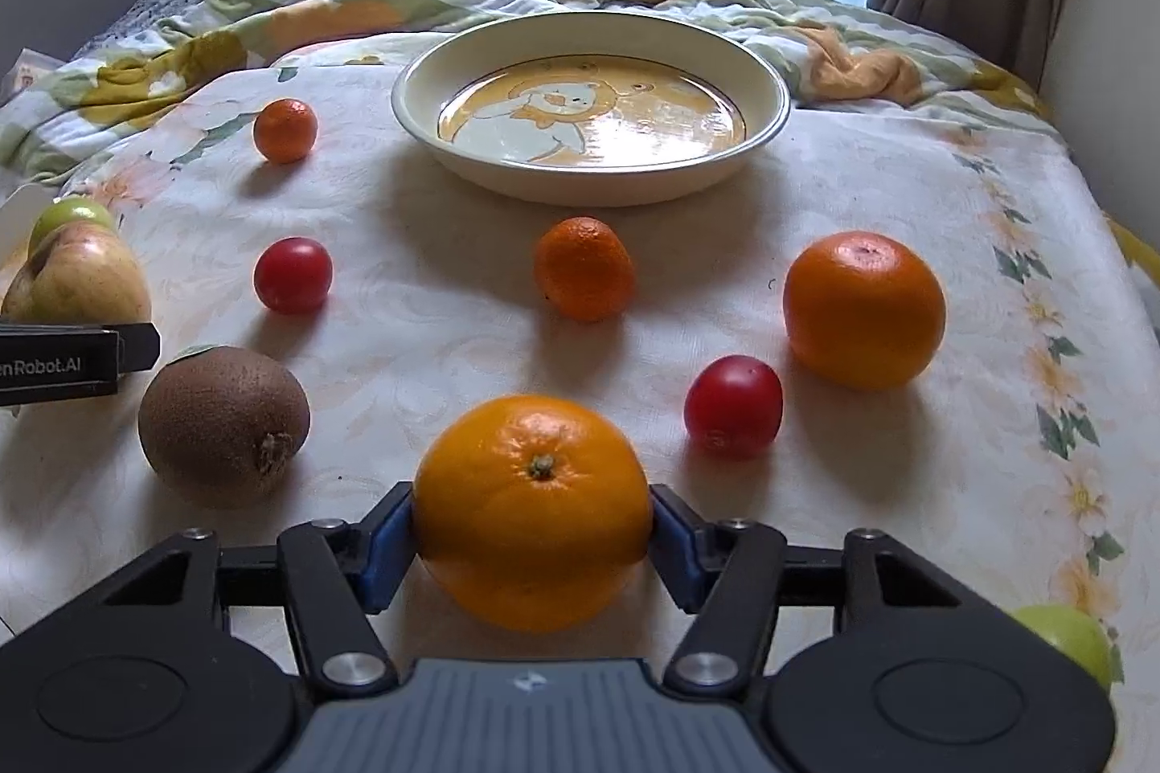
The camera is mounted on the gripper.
<question>The cream bowl seen at (731, 71) stays put; if you carried the green apple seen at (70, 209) there, would you move it right or left across the image?</question>
<answer>right</answer>
<question>Please say whether the orange seen at (530, 496) appears left or right of the green apple in the photo.</question>
<answer>right</answer>
<question>Is the gripper opening of 3 cm too narrow to fit around the orange seen at (530, 496)? Reply YES or NO.</question>
<answer>YES.</answer>
<question>In the image, is the green apple up or down from the cream bowl seen at (731, 71)?</question>
<answer>down</answer>
<question>in the picture, is the orange seen at (530, 496) down or up relative to the cream bowl seen at (731, 71)?</question>
<answer>down</answer>
